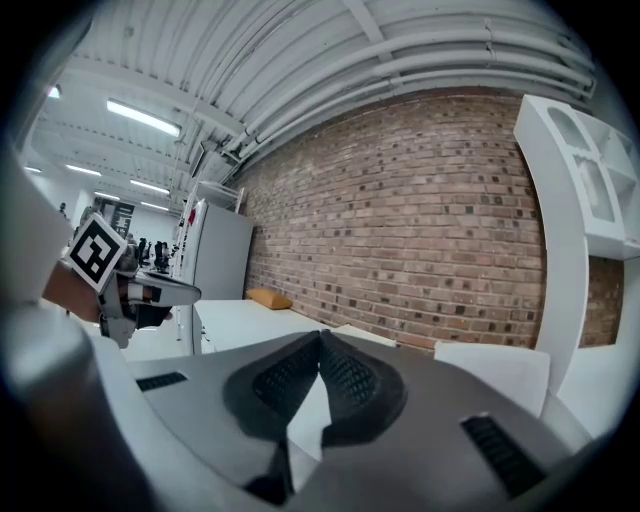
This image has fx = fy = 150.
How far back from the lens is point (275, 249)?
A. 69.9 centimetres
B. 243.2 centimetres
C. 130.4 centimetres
C.
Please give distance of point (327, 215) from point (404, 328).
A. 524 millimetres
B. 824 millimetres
B.
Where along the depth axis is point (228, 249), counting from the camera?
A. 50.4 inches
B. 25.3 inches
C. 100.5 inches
A.
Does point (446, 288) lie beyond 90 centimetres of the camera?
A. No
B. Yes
A.
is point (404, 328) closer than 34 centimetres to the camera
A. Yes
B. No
B.
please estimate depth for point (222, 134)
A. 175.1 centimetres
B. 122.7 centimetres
A.
